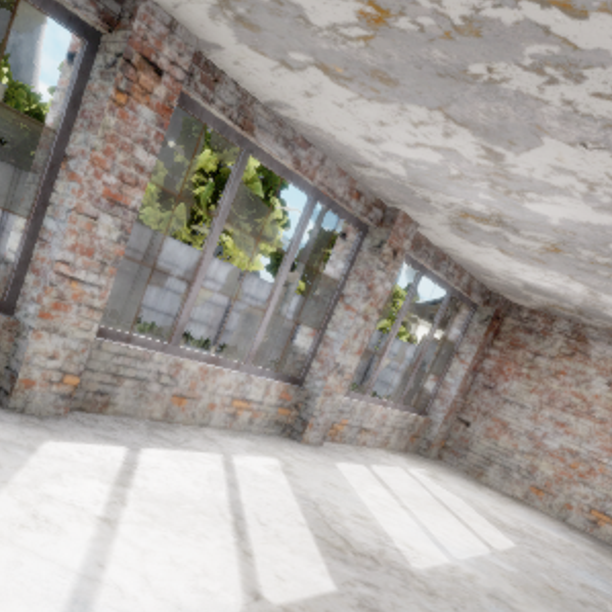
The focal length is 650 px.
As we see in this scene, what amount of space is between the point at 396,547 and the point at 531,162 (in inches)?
128

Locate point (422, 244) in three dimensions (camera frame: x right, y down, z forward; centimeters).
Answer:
(157, -75, 989)

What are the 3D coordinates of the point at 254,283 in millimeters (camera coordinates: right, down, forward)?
(-2488, -803, 30652)

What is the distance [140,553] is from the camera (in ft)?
11.1

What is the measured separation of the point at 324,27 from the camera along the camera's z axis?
447 cm

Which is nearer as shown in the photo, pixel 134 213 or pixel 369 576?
pixel 369 576

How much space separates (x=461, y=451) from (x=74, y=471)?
9722 millimetres

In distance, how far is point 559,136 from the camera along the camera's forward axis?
4782 mm

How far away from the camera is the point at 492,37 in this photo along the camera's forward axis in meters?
3.87

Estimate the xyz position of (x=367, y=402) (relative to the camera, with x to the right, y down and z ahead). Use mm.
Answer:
(925, 1585, 10452)

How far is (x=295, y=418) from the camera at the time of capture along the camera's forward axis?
8.71 m

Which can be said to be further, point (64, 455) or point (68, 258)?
point (68, 258)

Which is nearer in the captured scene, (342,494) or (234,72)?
(234,72)

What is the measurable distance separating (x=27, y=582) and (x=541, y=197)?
5.20 metres

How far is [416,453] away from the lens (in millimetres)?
12451

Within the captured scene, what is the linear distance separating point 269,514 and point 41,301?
2.44m

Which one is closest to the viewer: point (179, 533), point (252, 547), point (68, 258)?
point (179, 533)

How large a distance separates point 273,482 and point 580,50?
4085 mm

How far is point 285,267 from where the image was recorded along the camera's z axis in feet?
25.3

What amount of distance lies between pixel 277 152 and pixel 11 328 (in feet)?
10.5

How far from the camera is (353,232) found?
8.97m

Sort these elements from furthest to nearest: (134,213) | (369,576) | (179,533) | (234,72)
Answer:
(234,72)
(134,213)
(369,576)
(179,533)

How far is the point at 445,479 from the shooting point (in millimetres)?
10632
